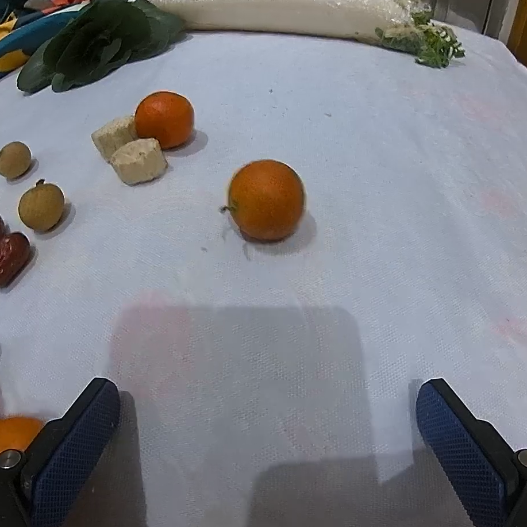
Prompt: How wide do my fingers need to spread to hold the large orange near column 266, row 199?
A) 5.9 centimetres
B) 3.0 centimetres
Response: B) 3.0 centimetres

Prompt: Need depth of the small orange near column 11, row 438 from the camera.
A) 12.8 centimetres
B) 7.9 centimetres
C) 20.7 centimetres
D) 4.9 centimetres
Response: B) 7.9 centimetres

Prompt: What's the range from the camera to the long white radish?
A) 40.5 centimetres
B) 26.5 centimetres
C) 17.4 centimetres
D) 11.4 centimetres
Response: B) 26.5 centimetres

